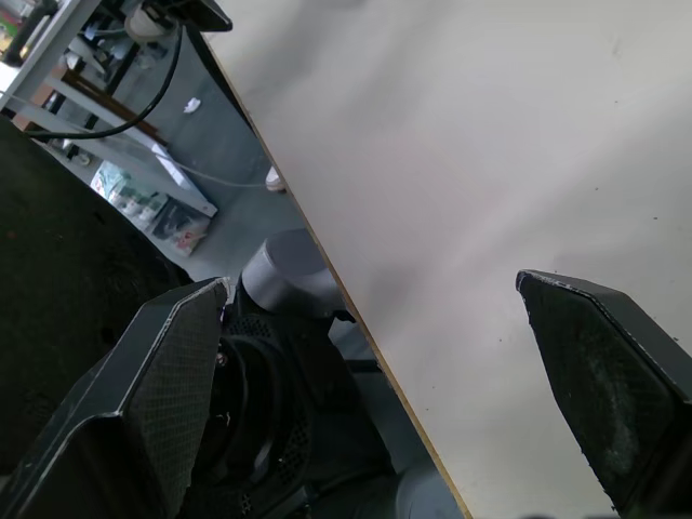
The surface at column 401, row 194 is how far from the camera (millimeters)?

~183 millimeters.

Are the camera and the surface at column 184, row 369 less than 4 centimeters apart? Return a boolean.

False

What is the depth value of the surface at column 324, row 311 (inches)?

~15.7 inches.

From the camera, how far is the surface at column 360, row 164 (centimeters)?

~20.3 centimeters.

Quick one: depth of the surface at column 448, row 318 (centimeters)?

~15.0 centimeters.

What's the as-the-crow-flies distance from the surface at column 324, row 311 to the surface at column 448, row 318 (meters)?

~0.258 meters.

